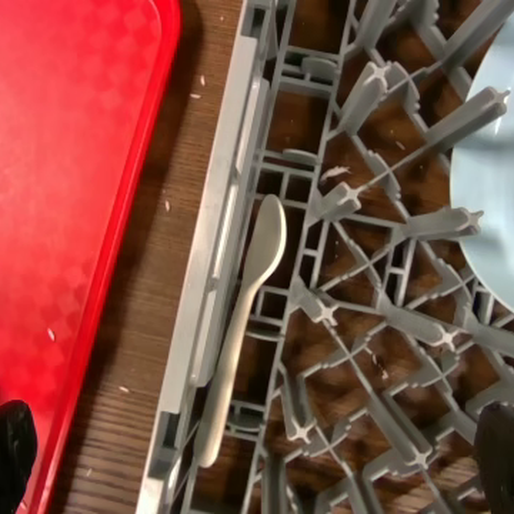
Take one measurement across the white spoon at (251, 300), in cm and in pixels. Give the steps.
Physical size ≈ 15.3 cm
Edge pixels: (206, 466), (279, 200)
Apparent size = √((279 - 206)² + (466 - 200)²) = 276 px
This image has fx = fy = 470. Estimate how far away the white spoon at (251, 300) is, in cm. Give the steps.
Depth = focal length · physical size / apparent size = 470 · 15.3 / 276 = 26.1 cm
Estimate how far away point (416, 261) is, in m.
0.277
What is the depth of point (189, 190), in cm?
29.3
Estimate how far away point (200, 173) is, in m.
0.293
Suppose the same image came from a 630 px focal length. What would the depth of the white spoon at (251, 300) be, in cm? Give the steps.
Depth = focal length · physical size / apparent size = 630 · 15.3 / 276 = 34.9 cm
